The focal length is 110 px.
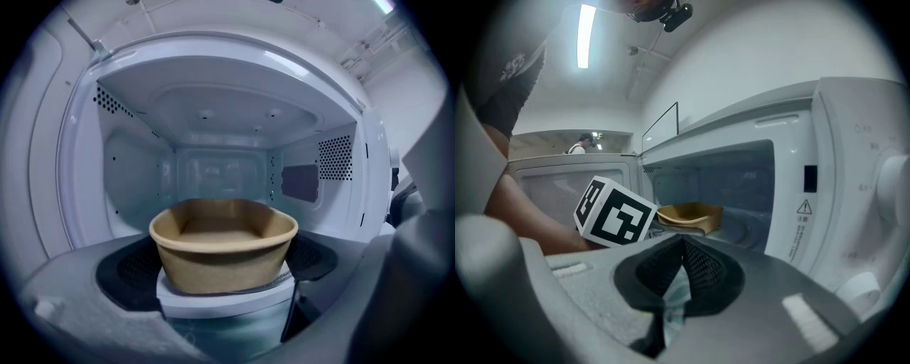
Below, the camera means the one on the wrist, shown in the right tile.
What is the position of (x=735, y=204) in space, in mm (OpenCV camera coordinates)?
(186, 80, 351)

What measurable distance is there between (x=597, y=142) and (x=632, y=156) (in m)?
5.386

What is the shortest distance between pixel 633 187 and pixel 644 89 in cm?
288.6

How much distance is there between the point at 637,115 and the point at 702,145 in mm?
3107

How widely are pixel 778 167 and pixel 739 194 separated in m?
0.286

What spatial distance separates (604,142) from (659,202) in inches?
214.03

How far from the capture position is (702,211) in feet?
1.069

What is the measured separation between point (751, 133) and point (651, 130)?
1.696 metres

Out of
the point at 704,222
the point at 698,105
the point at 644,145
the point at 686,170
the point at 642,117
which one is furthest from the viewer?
the point at 642,117

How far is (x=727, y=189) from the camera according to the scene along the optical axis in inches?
14.78

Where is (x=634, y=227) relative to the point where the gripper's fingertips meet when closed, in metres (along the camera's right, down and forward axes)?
(-0.050, 0.001, 0.008)

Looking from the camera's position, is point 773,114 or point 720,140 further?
point 720,140

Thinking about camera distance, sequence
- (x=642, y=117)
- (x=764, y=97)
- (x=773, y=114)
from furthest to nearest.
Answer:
(x=642, y=117) > (x=764, y=97) > (x=773, y=114)

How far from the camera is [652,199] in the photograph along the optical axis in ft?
1.020

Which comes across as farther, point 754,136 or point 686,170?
point 686,170

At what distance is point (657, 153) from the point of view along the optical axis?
0.717 feet

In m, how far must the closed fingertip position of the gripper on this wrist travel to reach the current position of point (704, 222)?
0.119

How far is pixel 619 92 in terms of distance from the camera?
6.824 feet

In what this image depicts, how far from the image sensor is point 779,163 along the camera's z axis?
0.080 metres

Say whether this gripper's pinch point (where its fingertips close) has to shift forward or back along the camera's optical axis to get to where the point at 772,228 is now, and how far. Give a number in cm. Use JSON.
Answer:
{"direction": "back", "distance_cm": 1.9}

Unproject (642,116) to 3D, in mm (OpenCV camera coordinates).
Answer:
(-989, -1610, 2329)

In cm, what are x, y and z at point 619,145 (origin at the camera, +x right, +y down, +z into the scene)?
(-297.7, -167.8, 454.9)

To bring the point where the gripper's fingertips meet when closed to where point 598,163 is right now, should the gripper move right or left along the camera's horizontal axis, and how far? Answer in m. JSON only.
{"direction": "left", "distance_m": 0.193}

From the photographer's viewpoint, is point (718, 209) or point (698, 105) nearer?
point (718, 209)

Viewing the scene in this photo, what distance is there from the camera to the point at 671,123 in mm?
1077

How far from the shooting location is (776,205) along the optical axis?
0.085 meters

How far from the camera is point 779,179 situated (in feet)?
0.266
